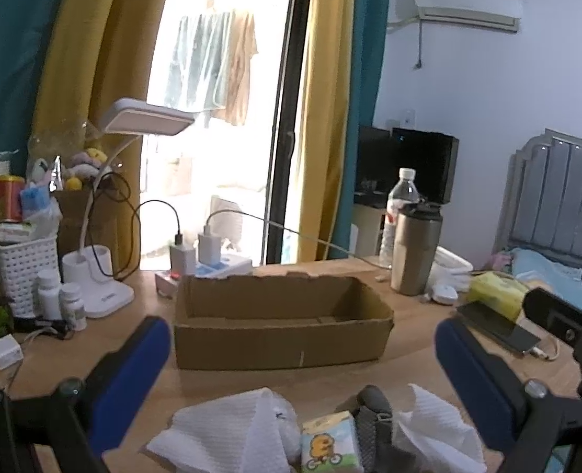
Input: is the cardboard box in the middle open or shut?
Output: it's open at the top.
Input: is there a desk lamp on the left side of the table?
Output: yes, there's a white desk lamp on the left.
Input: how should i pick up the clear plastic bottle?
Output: grip it gently around the middle, keep it upright
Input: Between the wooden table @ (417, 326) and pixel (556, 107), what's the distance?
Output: Around 2.192 meters.
